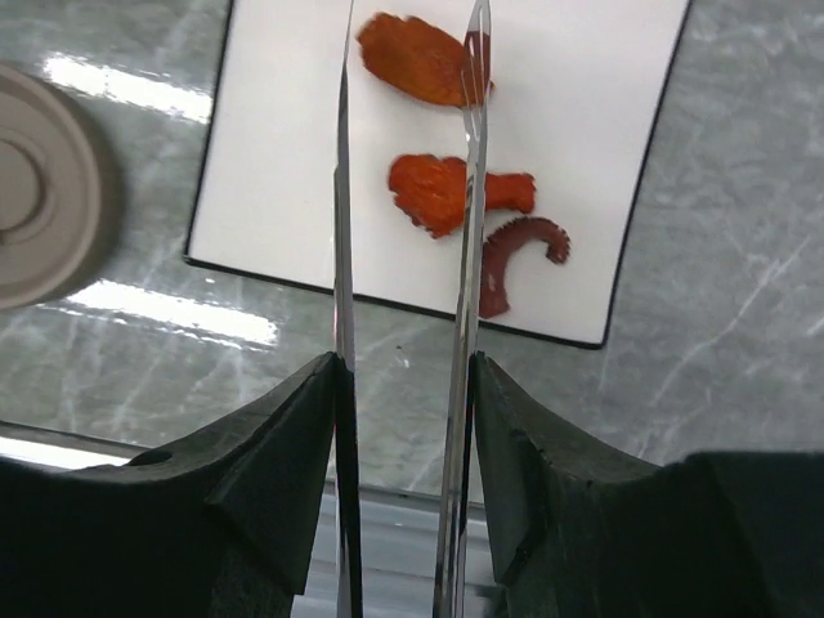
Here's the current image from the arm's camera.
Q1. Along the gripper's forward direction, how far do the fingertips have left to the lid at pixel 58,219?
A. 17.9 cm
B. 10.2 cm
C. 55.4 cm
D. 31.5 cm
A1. B

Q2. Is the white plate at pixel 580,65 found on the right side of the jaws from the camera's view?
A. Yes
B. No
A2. A

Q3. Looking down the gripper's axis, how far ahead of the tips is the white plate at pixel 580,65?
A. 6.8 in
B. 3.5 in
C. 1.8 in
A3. A

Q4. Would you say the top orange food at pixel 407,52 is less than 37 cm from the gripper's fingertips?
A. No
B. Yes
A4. B

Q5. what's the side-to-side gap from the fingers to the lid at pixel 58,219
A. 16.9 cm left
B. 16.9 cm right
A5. A

